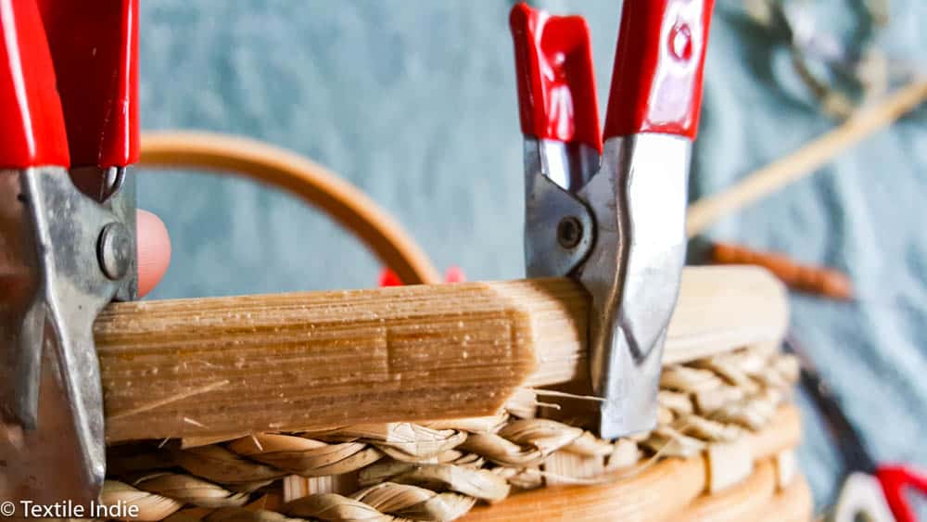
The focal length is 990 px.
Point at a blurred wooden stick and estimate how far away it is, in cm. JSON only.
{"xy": [787, 271], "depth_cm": 39.9}
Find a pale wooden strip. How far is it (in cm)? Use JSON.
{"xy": [381, 350], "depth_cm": 14.1}
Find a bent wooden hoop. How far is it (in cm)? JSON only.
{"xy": [295, 184], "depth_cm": 29.7}
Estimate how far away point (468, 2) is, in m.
0.430
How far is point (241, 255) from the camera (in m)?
0.387
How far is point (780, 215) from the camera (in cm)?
41.0
